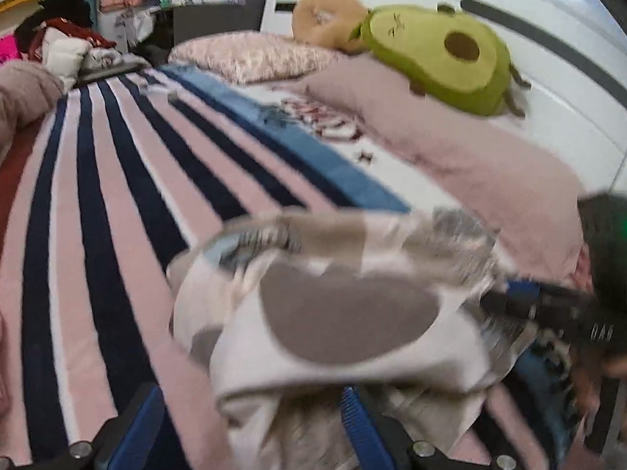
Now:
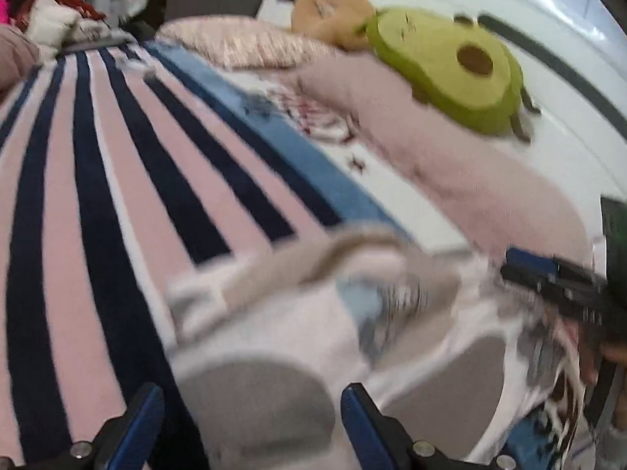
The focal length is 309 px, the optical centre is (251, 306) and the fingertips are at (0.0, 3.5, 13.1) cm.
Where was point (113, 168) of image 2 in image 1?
[161, 180]
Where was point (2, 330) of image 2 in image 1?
[87, 303]
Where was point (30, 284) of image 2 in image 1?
[107, 270]
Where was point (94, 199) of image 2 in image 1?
[149, 206]
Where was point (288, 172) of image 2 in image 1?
[306, 169]
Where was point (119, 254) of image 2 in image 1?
[180, 243]
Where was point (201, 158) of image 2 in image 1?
[234, 165]
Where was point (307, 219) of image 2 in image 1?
[325, 204]
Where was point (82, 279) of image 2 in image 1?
[154, 264]
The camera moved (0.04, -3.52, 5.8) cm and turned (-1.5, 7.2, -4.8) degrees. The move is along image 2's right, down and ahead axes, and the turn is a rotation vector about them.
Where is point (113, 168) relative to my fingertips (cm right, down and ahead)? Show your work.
Same point in image 1: (161, 180)
Lens distortion: too large to triangulate
Depth ≈ 27.1 cm
Right of the camera ≈ -14.1 cm
Down from the camera ≈ -14.1 cm
From the fingertips = (right, down, depth) − fingertips = (-14.1, -14.1, 27.1) − (0.0, 3.5, 13.1) = (-14.1, -17.6, 14.0) cm
Between the fingers? no
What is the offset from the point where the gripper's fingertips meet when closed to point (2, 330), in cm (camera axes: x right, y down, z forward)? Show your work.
Same point in image 1: (87, 303)
Lens distortion: too large to triangulate
Depth ≈ 15.3 cm
Right of the camera ≈ -16.4 cm
Down from the camera ≈ 1.5 cm
From the fingertips = (right, down, depth) − fingertips = (-16.4, 1.5, 15.3) − (0.0, 3.5, 13.1) = (-16.4, -2.0, 2.2) cm
Between the fingers? no
